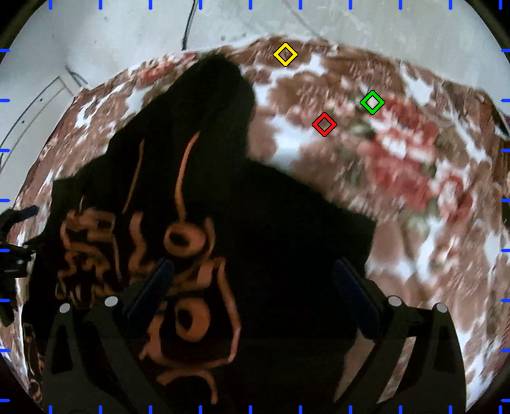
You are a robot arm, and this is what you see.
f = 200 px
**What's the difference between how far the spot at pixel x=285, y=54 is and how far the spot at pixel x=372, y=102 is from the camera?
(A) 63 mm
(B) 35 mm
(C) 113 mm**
(A)

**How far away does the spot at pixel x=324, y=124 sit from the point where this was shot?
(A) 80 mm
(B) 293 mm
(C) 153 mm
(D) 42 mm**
(B)

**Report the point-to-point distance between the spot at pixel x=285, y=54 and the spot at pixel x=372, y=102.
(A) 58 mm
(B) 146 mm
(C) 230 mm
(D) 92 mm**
(C)

